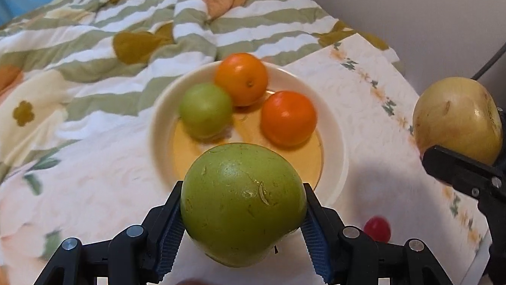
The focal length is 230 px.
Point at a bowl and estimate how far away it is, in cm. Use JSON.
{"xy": [335, 159], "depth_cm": 22.9}
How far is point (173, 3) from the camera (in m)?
0.683
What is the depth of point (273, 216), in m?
0.081
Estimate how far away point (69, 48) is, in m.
0.521
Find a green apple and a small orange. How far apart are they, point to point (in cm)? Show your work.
Green apple: at (242, 197), depth ≈ 7.9 cm
Small orange: at (242, 75), depth ≈ 23.3 cm
Offset across the image ≈ 7.6 cm
Depth offset = 23.3 − 7.9 = 15.4 cm
Total distance = √(offset across the image² + depth offset²) = √(7.6² + 15.4²) = 17.2 cm
